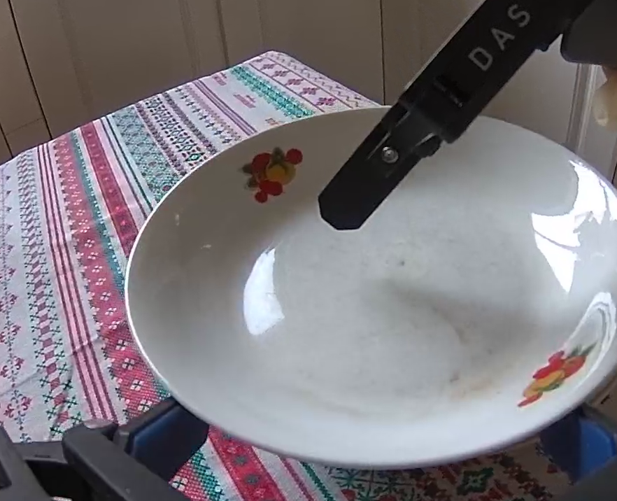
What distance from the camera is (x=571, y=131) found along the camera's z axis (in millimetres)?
770

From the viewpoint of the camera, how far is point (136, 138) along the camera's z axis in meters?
0.432

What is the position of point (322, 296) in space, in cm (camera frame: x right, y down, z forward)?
(0.5, 1.7, 19.3)

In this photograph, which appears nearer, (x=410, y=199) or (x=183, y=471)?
(x=183, y=471)

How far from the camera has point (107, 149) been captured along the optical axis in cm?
42.7

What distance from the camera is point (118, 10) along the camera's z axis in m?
0.841

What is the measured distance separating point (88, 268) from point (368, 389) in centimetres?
21.8

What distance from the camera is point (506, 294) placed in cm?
17.5

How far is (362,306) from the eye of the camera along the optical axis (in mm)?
184

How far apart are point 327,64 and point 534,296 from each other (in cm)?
104.7

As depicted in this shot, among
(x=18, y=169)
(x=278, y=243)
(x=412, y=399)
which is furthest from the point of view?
(x=18, y=169)

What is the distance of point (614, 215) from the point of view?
0.512ft

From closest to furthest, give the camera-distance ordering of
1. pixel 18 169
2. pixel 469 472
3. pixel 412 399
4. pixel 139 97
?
pixel 412 399 < pixel 469 472 < pixel 18 169 < pixel 139 97

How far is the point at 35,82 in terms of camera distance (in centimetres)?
82.8

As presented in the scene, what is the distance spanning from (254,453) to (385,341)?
7.5cm

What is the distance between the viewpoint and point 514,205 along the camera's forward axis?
0.649 ft

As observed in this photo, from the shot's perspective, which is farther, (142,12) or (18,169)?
(142,12)

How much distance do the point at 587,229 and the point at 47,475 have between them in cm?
17.8

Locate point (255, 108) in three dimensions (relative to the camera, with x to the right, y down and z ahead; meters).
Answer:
(-0.047, -0.121, 0.435)

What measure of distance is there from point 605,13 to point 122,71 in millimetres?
933

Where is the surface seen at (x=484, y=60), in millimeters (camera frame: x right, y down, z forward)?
(42, -47, 117)

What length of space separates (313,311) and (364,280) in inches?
0.89

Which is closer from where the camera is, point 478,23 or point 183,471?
point 478,23
